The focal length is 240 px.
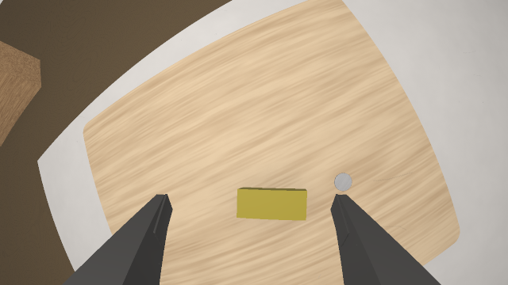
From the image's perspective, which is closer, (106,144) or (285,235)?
(285,235)

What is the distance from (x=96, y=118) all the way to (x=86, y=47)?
51.46 inches

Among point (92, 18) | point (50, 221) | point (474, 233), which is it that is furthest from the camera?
point (92, 18)

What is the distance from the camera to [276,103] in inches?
9.97

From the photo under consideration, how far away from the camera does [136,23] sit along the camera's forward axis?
3.597 feet

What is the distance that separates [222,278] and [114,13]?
5.080 ft

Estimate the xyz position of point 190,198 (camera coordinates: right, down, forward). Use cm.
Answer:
(-7.0, 6.2, 25.5)

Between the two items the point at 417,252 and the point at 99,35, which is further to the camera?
the point at 99,35

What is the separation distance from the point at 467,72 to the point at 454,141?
0.103 meters

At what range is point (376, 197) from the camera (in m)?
0.224

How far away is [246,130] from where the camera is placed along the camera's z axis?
0.836 feet

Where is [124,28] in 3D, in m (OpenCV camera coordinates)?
(-0.721, -0.636, 1.107)

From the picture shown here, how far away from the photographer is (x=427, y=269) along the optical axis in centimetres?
20.3

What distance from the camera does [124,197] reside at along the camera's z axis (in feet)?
0.883

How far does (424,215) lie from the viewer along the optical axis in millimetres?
212

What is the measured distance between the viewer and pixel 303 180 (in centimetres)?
23.9

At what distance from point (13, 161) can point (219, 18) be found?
205.9 centimetres
